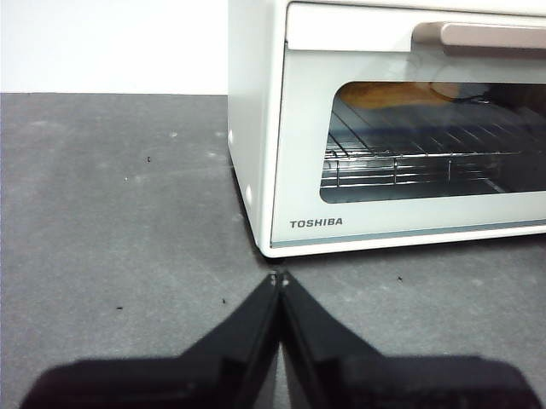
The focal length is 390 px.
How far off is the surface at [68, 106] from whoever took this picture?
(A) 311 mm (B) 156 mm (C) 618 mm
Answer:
C
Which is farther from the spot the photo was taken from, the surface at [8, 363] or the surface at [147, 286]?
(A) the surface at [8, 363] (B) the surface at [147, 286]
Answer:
B
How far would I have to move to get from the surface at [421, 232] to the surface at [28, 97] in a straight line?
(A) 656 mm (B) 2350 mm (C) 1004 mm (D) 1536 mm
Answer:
A
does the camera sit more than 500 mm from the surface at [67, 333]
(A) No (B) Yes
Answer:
A
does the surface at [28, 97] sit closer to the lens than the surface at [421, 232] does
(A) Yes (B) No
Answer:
B
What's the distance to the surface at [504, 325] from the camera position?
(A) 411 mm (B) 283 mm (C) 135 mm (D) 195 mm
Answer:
B
